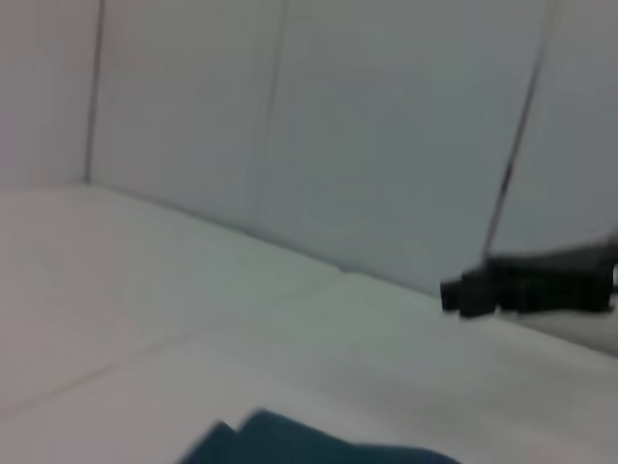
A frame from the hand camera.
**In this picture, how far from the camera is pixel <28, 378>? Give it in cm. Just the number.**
48.0

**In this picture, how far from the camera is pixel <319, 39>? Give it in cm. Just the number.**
88.5

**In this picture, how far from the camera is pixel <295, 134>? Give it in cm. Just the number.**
92.5

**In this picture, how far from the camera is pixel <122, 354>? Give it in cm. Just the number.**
54.1

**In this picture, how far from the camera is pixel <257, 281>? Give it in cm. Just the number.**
78.1

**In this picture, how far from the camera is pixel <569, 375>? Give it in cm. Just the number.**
65.0

